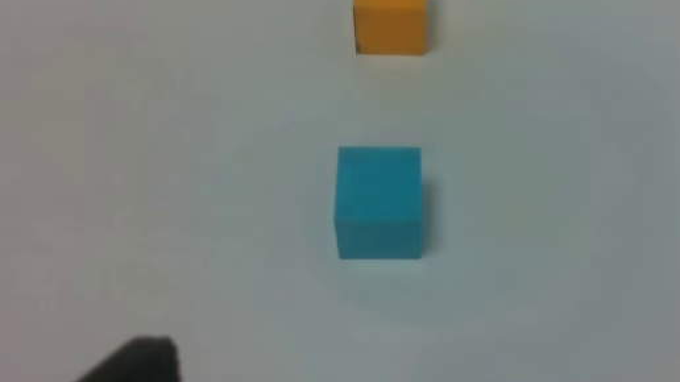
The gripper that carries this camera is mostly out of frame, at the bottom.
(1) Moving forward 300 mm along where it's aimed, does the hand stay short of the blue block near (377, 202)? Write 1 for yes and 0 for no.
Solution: 0
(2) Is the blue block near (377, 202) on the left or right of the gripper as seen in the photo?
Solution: left
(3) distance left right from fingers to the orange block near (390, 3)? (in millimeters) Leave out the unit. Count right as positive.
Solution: -11
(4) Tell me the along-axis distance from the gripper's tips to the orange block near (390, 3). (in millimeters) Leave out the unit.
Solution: 354
